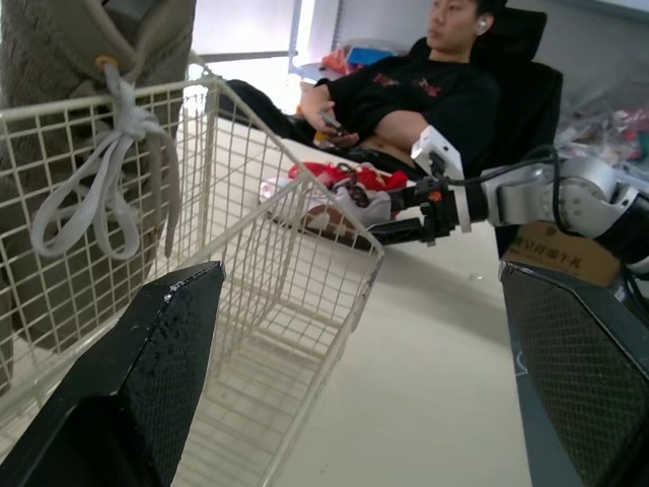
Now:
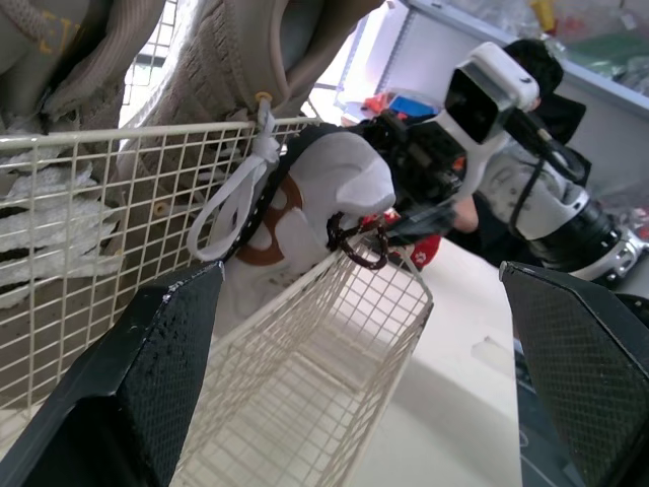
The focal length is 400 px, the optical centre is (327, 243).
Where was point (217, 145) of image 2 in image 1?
[65, 130]
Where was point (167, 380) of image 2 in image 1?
on the gripper
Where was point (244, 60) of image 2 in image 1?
[60, 21]
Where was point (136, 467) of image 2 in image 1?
on the gripper
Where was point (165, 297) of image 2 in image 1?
on the gripper
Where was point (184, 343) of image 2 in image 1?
on the gripper
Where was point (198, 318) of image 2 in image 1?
on the gripper
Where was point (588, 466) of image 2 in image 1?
on the gripper
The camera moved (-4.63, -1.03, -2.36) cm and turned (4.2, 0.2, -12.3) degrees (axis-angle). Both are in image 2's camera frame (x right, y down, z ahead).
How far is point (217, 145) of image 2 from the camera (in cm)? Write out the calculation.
In image 1: (65, 130)
Lens distortion: small
With the camera's turn undone = (65, 130) rotated by (-4.2, -0.2, 12.3) degrees = (95, 109)
Parallax in x = 95 - 217 = -122 px
Pixels from centre = 95 - 327 = -232 px
Depth = (focal length * move right - pixels from centre * move ahead) / parallax = (400 * (-4.63) - (-232) * (-2.36)) / (-122) = (-1852 - 547.52) / (-122) = -2399.52 / (-122) = 19.7 cm
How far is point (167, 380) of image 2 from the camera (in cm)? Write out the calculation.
In image 1: it moves with the camera, so can't triangulate
Estimated depth: about 6.8 cm
